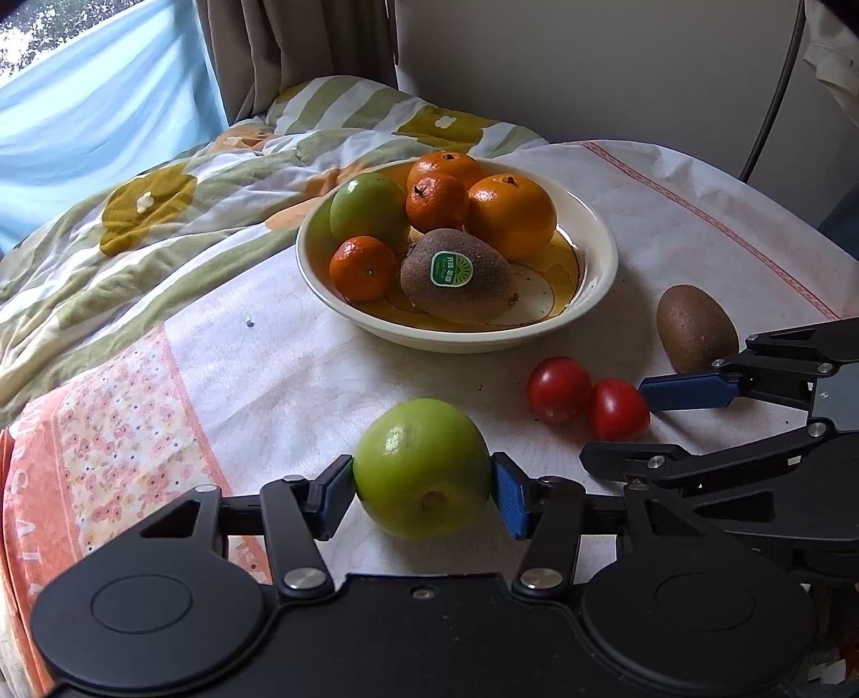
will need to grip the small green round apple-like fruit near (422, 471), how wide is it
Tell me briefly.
The real-world width of the small green round apple-like fruit near (422, 471) is close to 1.8in.
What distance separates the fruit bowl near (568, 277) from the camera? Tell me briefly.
Looking through the camera, the fruit bowl near (568, 277) is about 9.5in away.
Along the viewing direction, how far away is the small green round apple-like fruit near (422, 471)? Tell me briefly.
Along the camera's viewing axis, the small green round apple-like fruit near (422, 471) is 4.8in out.
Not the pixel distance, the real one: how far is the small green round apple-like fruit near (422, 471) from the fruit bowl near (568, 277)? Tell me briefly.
The small green round apple-like fruit near (422, 471) and the fruit bowl near (568, 277) are 7.0in apart.
